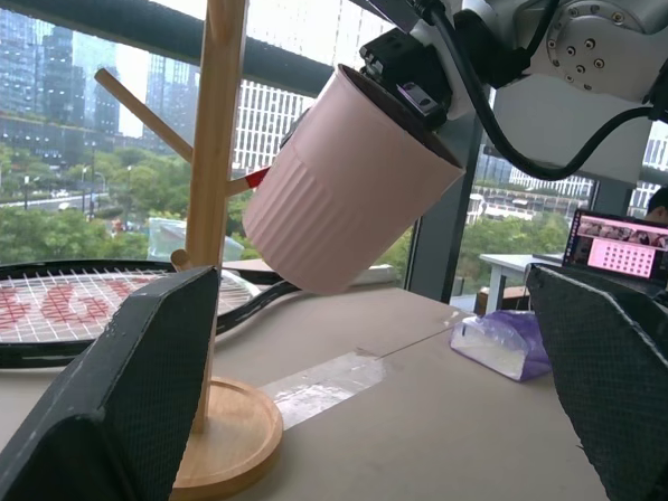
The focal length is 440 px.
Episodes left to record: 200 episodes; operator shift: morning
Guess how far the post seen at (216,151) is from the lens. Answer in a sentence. From the look of it, the post seen at (216,151) is 0.221 metres from the camera.
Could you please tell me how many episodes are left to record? There are 200 episodes left to record.
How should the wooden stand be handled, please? Grip its upright post gently and keep it vertical.
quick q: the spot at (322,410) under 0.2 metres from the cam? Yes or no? no
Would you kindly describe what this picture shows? A robot arm holds a tilted pink cup near a wooden stand on a table, with a racket, a purple and white package and large windows overlooking trees and city buildings.
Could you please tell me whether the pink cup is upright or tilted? It is tilted.
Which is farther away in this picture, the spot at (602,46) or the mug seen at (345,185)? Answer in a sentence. Between the mug seen at (345,185) and the spot at (602,46), the one that lies farther from the camera is the spot at (602,46).
